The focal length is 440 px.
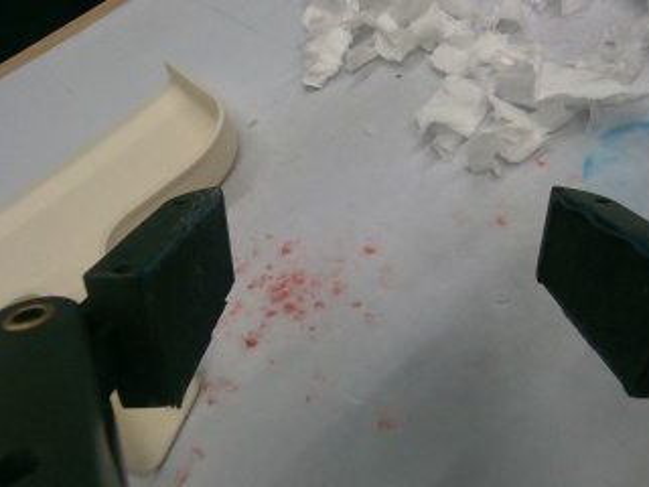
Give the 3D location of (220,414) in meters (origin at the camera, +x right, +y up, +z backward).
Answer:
(-0.032, -0.053, -0.139)

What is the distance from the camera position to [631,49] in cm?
16.5

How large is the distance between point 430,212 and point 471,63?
3.16 inches

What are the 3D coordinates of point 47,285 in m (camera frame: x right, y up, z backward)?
(-0.117, -0.018, -0.198)

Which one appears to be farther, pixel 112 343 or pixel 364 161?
pixel 364 161

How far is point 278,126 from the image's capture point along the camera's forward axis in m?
0.21

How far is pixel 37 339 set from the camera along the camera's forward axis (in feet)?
0.22

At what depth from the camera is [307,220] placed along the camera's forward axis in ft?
0.57

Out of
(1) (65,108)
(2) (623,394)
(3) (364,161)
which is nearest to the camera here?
(2) (623,394)

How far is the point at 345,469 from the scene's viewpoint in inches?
4.64

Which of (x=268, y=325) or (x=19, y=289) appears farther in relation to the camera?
(x=19, y=289)

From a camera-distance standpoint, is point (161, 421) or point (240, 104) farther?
point (240, 104)

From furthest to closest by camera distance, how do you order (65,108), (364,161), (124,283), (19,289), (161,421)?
(65,108), (19,289), (364,161), (161,421), (124,283)

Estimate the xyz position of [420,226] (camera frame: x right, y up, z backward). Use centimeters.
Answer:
(3.4, 0.6, -15.4)

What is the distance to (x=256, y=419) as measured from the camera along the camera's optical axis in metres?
0.13

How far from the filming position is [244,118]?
22.5 centimetres

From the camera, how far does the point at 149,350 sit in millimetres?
77

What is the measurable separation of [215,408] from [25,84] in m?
0.31

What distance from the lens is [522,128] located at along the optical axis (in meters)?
0.16

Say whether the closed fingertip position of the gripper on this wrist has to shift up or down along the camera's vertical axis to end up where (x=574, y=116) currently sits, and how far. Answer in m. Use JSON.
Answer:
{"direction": "up", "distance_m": 0.043}

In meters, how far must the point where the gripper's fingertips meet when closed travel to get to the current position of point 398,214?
0.06

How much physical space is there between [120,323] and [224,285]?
0.03 m

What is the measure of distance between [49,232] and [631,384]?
0.777ft

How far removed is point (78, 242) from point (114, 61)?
162 millimetres

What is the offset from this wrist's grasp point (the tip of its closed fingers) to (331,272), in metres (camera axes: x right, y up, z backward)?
(-0.012, -0.015, -0.048)

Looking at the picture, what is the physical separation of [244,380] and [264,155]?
10.3 centimetres

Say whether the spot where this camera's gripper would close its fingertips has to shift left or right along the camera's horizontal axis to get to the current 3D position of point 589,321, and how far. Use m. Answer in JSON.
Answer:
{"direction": "right", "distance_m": 0.041}
